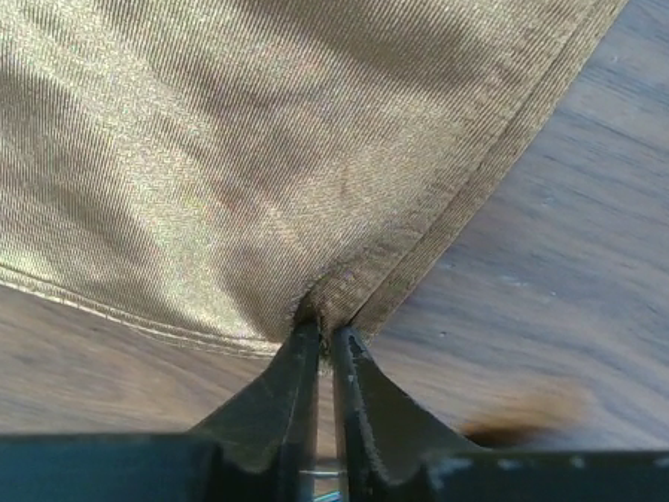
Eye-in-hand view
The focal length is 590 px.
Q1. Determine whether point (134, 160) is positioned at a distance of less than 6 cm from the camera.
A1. no

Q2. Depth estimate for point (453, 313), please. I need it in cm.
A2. 14.1 cm

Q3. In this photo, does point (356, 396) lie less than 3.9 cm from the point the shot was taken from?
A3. no

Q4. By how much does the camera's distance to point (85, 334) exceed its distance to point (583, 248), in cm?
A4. 4.2 cm

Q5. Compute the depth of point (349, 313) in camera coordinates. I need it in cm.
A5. 14.4 cm

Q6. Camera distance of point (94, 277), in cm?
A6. 14.5 cm

